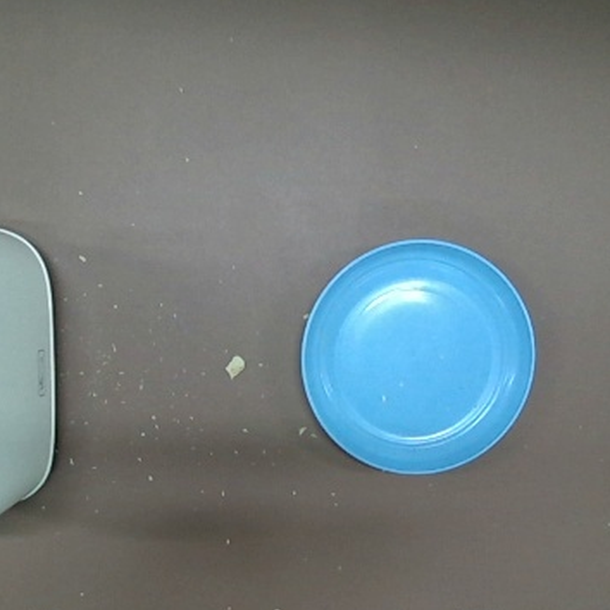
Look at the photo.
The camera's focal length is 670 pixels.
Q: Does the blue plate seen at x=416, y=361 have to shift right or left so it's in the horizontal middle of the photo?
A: Left
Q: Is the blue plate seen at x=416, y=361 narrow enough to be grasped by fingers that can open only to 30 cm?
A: Yes
